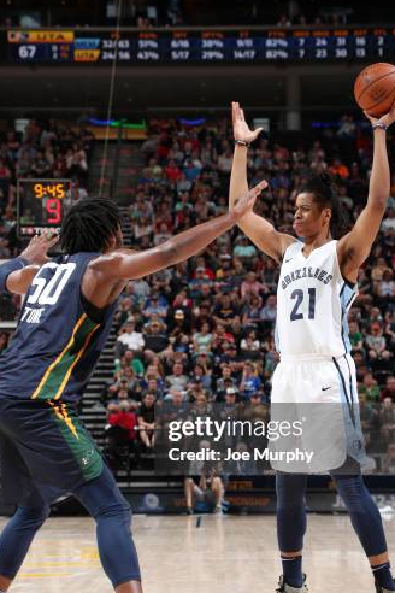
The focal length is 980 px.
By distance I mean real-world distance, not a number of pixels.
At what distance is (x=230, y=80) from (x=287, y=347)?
21.6m

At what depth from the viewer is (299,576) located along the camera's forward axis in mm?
5137

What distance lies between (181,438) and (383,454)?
108 inches

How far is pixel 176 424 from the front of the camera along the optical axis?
13.3 meters

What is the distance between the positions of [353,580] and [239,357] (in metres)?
9.11

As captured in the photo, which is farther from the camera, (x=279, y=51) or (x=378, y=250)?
(x=279, y=51)

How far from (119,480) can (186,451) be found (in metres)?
1.13

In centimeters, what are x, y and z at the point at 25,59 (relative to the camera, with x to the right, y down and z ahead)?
(-410, -565, 2370)

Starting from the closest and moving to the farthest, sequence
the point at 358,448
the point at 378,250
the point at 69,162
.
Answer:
the point at 358,448
the point at 378,250
the point at 69,162

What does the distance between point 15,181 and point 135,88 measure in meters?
5.80

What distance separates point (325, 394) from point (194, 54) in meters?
19.6

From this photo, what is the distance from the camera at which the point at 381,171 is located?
4872 millimetres

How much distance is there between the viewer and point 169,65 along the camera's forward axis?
80.5 feet

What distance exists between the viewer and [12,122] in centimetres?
2612

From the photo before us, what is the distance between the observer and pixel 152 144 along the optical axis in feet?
77.8

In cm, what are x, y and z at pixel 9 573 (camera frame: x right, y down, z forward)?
(-82, 121, 429)

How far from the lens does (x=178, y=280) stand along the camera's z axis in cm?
1814

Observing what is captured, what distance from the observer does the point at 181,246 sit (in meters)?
3.83

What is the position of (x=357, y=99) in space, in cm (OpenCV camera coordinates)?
(87, -108, 541)

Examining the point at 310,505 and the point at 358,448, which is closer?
the point at 358,448

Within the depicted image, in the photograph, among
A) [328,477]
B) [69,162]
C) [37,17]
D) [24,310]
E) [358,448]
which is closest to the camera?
[24,310]

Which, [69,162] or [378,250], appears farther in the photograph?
[69,162]

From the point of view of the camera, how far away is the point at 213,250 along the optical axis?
19034 mm
